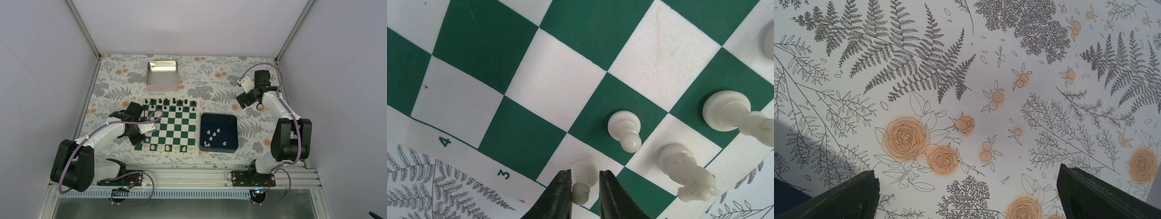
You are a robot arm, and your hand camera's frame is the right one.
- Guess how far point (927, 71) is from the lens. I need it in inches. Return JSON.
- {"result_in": 7.4}
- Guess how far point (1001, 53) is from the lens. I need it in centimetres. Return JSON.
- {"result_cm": 20.6}
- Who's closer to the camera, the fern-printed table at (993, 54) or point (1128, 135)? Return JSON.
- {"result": "fern-printed table at (993, 54)"}
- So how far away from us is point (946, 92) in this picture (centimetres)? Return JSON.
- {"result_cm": 19.1}
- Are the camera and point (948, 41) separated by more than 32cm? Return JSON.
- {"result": false}
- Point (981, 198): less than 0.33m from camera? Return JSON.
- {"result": true}
